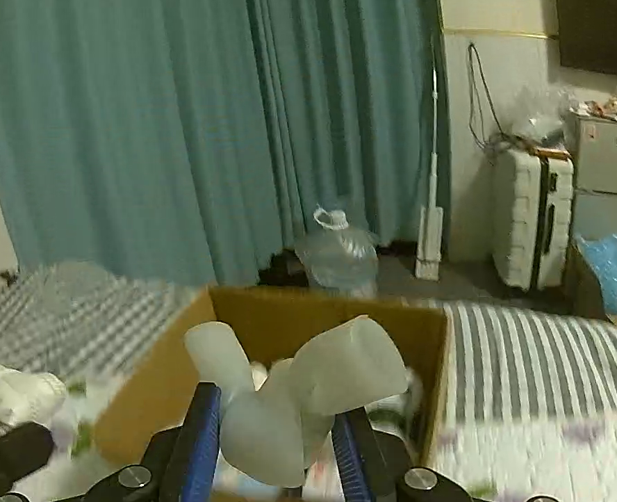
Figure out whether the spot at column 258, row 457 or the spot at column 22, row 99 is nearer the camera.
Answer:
the spot at column 258, row 457
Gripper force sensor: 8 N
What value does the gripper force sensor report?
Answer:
The gripper force sensor reports 8 N.
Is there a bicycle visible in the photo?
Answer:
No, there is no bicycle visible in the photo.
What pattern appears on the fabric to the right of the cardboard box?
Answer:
Grey and white stripes
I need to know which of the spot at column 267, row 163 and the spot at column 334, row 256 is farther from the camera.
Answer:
the spot at column 267, row 163
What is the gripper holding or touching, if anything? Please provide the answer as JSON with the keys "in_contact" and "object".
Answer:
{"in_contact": true, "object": "translucent white rounded pieces"}
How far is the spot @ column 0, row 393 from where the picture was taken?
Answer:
about 12.0 centimeters
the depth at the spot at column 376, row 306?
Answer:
about 31.3 centimeters
